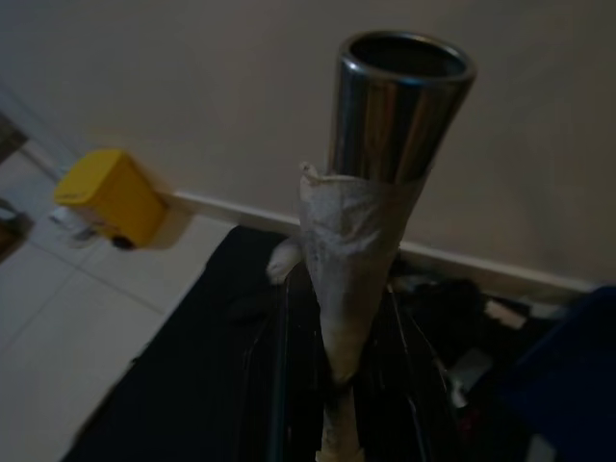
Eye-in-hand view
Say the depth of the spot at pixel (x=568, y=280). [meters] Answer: That's 0.611 m.
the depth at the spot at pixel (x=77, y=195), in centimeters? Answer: Around 96.5 cm.
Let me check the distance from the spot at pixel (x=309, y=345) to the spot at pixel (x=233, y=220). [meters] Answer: Estimated: 0.976 m.
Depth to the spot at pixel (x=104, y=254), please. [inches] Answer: Depth: 43.9 in.
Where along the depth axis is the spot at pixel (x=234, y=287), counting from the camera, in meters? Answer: 0.896 m from the camera.
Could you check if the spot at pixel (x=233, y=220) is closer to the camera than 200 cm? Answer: yep
